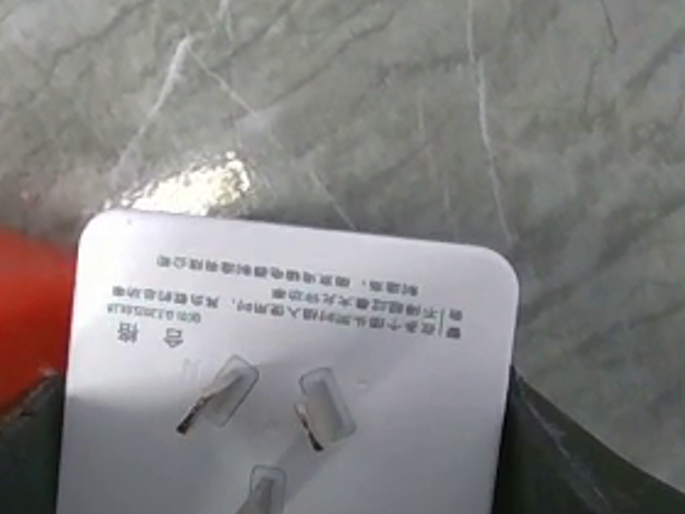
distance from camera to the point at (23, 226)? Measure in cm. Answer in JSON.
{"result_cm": 19.9}
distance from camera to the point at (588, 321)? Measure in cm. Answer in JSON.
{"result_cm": 18.4}
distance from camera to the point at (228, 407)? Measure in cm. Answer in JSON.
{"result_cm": 12.8}
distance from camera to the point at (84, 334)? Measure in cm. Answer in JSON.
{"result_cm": 13.2}
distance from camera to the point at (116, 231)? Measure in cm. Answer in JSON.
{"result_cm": 13.3}
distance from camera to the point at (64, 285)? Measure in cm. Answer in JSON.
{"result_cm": 16.3}
